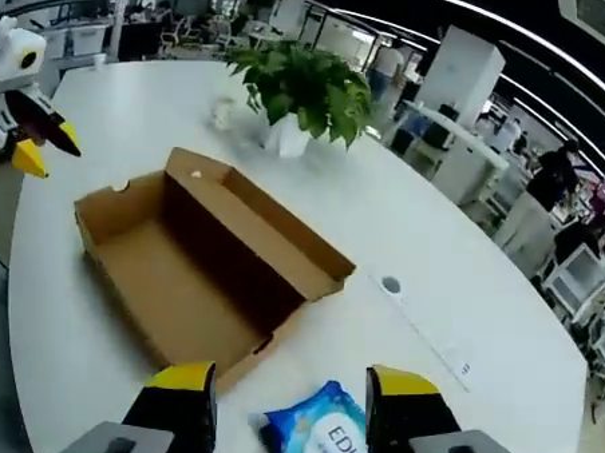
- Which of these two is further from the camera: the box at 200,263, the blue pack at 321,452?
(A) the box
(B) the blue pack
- (A)
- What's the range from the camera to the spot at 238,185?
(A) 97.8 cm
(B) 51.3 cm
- (B)
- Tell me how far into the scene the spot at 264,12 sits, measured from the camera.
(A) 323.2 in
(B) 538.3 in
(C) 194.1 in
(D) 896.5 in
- (C)
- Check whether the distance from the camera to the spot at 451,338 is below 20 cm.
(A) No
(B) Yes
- (A)
